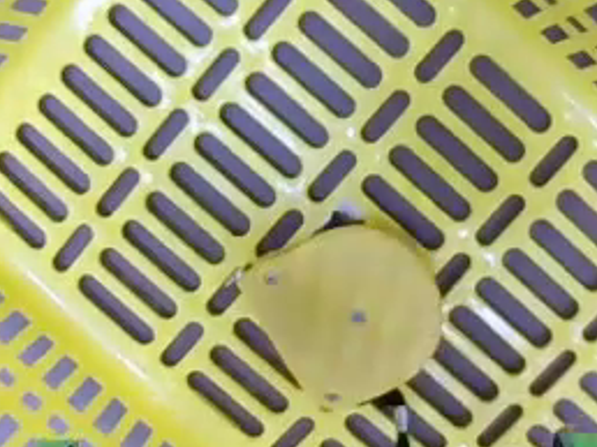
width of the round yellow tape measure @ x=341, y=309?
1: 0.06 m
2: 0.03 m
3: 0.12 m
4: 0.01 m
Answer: 1: 0.06 m
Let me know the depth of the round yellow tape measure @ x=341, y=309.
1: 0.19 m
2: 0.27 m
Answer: 2: 0.27 m
